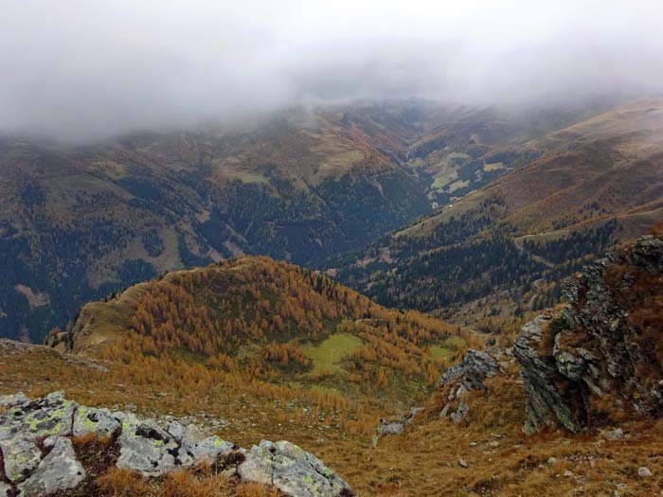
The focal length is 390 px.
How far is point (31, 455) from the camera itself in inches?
638

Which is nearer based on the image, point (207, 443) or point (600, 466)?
point (207, 443)

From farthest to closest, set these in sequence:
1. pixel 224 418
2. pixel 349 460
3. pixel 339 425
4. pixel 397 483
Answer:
pixel 339 425
pixel 224 418
pixel 349 460
pixel 397 483

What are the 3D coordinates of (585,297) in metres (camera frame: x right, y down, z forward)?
(25.80, 5.00, 39.59)

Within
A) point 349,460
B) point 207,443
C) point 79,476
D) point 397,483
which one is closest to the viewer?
point 79,476

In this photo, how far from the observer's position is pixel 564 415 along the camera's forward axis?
34.2 meters

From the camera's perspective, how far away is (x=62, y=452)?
16266 mm

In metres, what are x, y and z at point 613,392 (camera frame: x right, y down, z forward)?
(22.48, 11.49, 31.14)

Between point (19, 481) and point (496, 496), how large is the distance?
2426 cm

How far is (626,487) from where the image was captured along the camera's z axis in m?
20.5

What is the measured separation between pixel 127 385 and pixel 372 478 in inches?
2238

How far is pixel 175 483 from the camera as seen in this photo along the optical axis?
1541cm

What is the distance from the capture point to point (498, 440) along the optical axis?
3784 centimetres

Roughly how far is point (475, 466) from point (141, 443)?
25.5 m

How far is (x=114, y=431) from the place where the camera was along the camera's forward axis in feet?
59.7

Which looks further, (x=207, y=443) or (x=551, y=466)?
(x=551, y=466)

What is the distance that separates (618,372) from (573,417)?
17.9 ft

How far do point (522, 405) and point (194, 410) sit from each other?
4488cm

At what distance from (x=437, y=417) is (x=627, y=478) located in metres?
33.2

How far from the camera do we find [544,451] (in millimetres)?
28312

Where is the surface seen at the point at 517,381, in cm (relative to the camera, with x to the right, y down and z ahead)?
(2279, 1623, 4778)

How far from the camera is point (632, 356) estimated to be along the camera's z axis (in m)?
30.8

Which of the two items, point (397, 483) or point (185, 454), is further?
point (397, 483)
